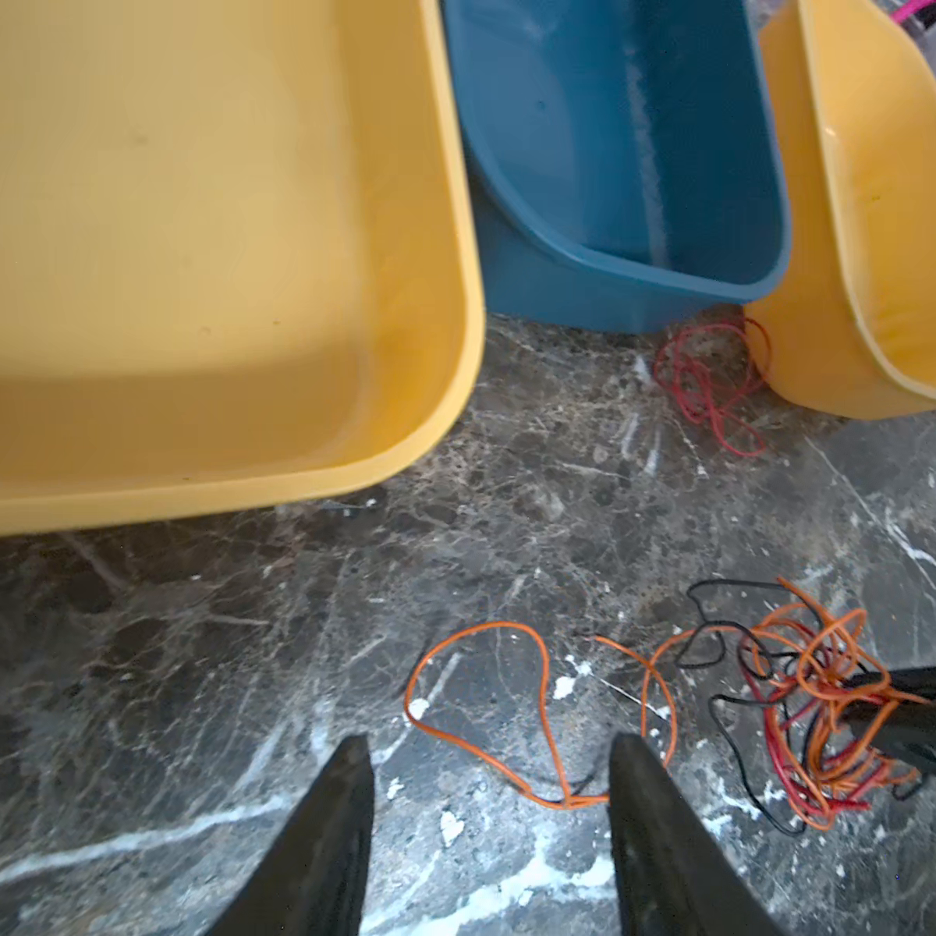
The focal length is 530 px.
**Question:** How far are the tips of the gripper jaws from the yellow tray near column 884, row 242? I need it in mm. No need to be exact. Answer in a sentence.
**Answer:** The distance separating the yellow tray near column 884, row 242 from the fingertips is 442 millimeters.

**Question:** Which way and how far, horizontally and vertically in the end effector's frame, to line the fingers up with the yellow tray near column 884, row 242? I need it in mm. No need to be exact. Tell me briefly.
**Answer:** Go 284 millimeters right and 55 millimeters up.

